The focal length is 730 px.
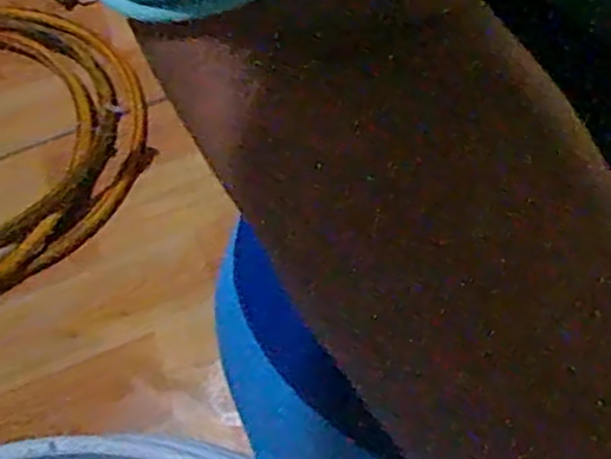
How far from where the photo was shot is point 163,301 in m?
0.67

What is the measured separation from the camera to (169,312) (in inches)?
26.16

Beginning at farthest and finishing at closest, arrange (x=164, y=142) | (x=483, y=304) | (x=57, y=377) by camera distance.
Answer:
(x=164, y=142), (x=57, y=377), (x=483, y=304)

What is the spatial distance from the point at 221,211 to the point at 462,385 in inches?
16.81

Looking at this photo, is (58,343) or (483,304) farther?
(58,343)

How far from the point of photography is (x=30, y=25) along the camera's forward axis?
74.2cm

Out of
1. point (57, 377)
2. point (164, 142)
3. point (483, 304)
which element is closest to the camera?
point (483, 304)

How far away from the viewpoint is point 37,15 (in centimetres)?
75.0

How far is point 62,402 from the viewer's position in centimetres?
64.8

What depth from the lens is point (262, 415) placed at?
11.53 inches

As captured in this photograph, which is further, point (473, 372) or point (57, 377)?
point (57, 377)

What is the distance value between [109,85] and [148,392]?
29.7 centimetres

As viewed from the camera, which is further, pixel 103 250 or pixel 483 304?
pixel 103 250

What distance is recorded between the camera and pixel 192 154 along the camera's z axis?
717mm

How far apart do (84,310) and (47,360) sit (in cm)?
4.9

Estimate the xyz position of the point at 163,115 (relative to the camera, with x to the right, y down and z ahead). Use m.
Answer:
(-0.136, -0.113, 0.726)

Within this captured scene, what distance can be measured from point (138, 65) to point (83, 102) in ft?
0.22

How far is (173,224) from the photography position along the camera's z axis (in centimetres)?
69.2

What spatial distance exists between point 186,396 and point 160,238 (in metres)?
0.14

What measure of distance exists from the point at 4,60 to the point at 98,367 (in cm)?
32.8

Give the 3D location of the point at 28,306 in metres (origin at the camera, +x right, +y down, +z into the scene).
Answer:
(-0.237, 0.064, 0.673)

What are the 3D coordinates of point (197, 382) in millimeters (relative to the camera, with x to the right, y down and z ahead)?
(-86, 125, 638)

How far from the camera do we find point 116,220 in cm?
69.2
